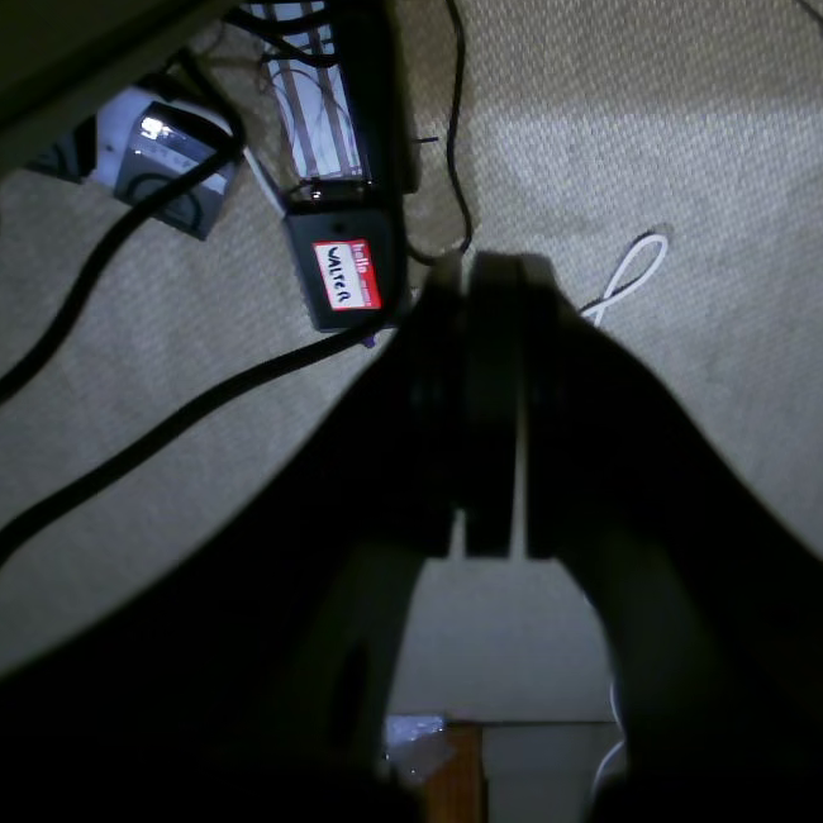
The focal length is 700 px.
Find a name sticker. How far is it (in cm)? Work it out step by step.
Pixel: (345, 272)
Edges: (340, 240), (355, 310)
Span in the image = sqrt((355 - 340)**2 + (310 - 240)**2) = 72 px
Physical span ~ 7.1 cm
Distance from the camera = focal length * physical span / span in the image = 700 * 7.1 / 72 = 69.0 cm
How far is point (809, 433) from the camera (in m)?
0.951
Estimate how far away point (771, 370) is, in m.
0.876
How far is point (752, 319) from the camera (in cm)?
82.7
